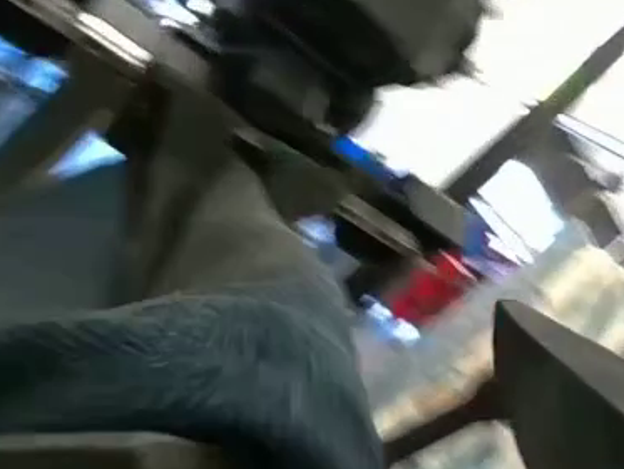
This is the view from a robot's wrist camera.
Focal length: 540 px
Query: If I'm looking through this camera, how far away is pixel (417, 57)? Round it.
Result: 16 centimeters
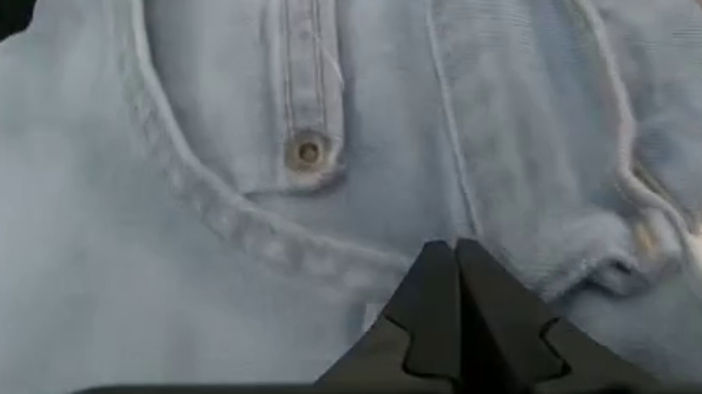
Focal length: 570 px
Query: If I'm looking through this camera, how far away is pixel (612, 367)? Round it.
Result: 6 centimeters
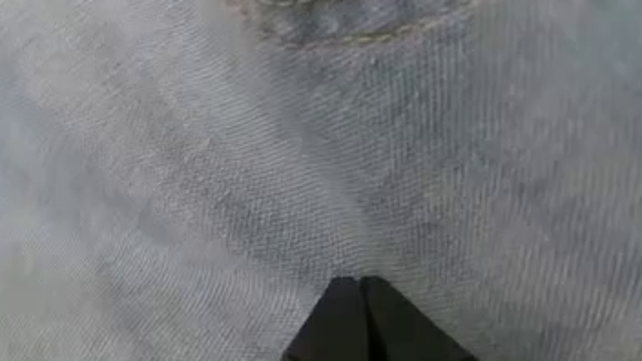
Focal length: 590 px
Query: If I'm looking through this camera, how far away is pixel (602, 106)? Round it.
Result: 11 centimeters
